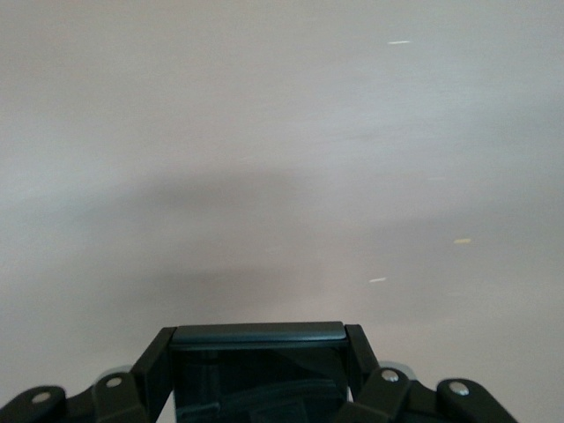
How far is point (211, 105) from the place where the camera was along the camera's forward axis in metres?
0.282

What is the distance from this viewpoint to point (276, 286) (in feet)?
1.012

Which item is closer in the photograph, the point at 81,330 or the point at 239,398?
the point at 239,398

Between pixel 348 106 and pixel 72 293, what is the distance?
0.297 meters

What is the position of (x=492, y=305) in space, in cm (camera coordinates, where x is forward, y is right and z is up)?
(31.2, 19.2, -8.5)

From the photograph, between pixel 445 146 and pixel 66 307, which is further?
pixel 66 307

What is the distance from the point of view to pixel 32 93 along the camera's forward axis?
0.281 metres

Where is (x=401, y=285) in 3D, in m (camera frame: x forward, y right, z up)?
(0.308, 0.106, -0.065)

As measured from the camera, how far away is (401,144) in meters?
0.288

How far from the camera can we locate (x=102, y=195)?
0.295 m

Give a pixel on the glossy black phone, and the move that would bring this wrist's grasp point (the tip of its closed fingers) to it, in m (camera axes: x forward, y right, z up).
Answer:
(256, 370), offset (-0.028, 0.000, -0.003)

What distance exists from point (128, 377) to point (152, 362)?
12 mm

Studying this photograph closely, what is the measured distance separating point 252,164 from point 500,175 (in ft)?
0.703

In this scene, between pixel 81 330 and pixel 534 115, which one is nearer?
pixel 534 115

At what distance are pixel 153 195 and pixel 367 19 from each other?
228mm

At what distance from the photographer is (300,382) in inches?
5.39

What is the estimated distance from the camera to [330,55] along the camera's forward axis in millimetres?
276

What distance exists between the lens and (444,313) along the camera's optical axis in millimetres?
313
